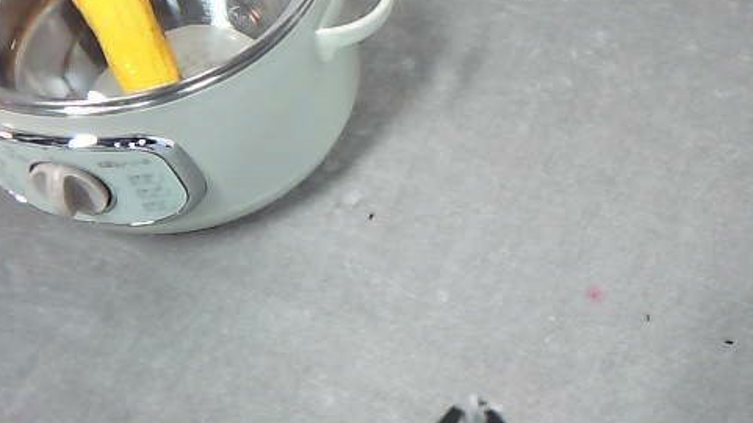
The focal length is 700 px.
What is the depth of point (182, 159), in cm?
37.7
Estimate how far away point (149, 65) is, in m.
0.440
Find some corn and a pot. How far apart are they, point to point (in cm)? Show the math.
Corn: pixel (122, 21), depth ≈ 43.2 cm
Pot: pixel (201, 119), depth ≈ 36.4 cm
Gap in the image plane ≈ 10.6 cm
Depth gap = 43.2 − 36.4 = 6.8 cm
Straight-line distance = √(gap in the image plane² + depth gap²) = √(10.6² + 6.8²) = 12.6 cm
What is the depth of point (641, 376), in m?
0.440
